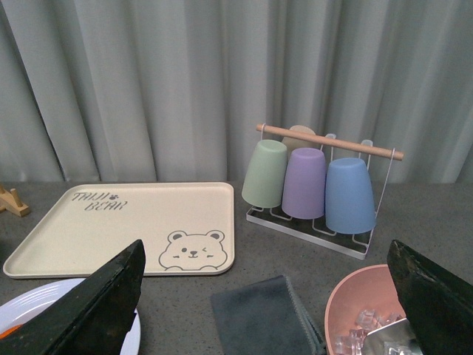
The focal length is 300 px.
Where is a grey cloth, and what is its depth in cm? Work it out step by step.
Pixel: (261, 317)
Edges: (219, 338), (307, 313)
Apparent size = √((307 − 219)² + (338 − 313)²) = 91 px
Actual size ≈ 12.2 cm
Distance from the camera = focal length × actual size ÷ apparent size = 300 × 12.2 ÷ 91 = 40.2 cm
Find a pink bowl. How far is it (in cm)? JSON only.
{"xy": [349, 293], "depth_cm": 35.0}
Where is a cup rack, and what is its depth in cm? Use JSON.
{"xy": [312, 231], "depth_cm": 55.2}
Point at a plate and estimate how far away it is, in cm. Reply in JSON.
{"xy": [28, 305], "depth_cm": 39.9}
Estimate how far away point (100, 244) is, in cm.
53.8
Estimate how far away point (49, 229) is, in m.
0.577
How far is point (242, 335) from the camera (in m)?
0.376
